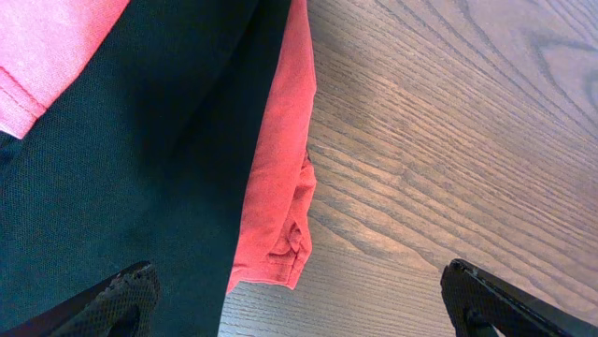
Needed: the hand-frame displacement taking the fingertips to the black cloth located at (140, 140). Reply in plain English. About 8.6 centimeters left, 1.4 centimeters up and 8.1 centimeters forward.
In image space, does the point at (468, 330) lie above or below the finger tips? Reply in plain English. In the photo, the point at (468, 330) is below the finger tips.
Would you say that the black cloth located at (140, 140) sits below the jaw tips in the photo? No.
